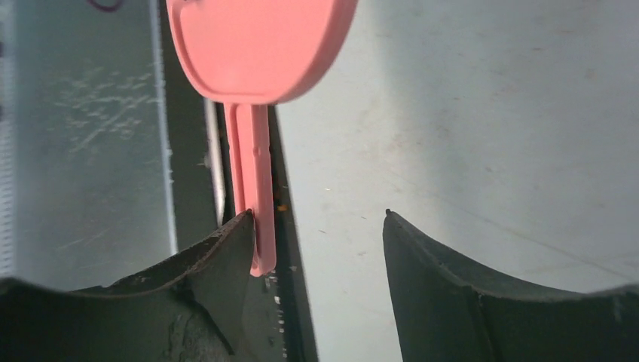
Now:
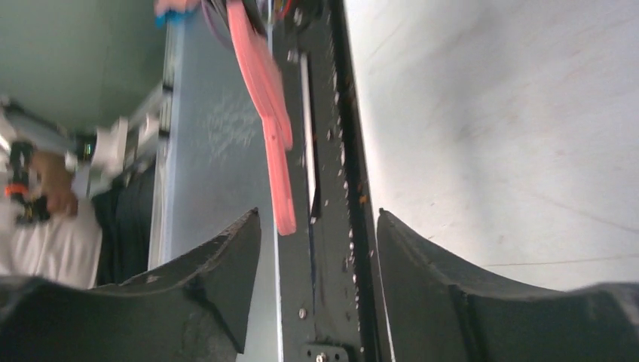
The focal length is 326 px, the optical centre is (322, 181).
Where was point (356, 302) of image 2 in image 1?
[281, 325]
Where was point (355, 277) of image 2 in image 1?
[278, 298]
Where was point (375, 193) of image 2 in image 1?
[299, 203]
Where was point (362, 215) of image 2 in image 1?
[282, 225]
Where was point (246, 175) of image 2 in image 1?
[127, 175]
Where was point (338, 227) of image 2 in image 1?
hidden
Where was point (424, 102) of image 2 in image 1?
[353, 104]
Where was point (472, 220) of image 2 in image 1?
hidden
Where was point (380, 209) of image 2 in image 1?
[305, 221]
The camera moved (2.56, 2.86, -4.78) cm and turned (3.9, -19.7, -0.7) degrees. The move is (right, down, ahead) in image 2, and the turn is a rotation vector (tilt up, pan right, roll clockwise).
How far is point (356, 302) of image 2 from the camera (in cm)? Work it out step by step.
In image 1: (281, 325)
Lens distortion: small
With the camera's turn undone = (281, 325) rotated by (-3.9, 19.7, 0.7) degrees = (393, 355)
Shift in y = 355 - 302 = 53 px
Pixels from centre = 355 - 181 = 174 px
Depth = (focal length · move down - pixels from centre · move ahead) / shift = (326 · 2.86 - 174 · (-4.78)) / 53 = (932.36 - (-831.72)) / 53 = 1764.08 / 53 = 33.3 cm
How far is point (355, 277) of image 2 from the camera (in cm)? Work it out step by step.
In image 1: (278, 298)
Lens distortion: small
With the camera's turn undone = (278, 298) rotated by (-3.9, 19.7, 0.7) degrees = (390, 326)
Shift in y = 326 - 277 = 49 px
Pixels from centre = 326 - 181 = 145 px
Depth = (focal length · move down - pixels from centre · move ahead) / shift = (326 · 2.86 - 145 · (-4.78)) / 49 = (932.36 - (-693.1)) / 49 = 1625.46 / 49 = 33.2 cm
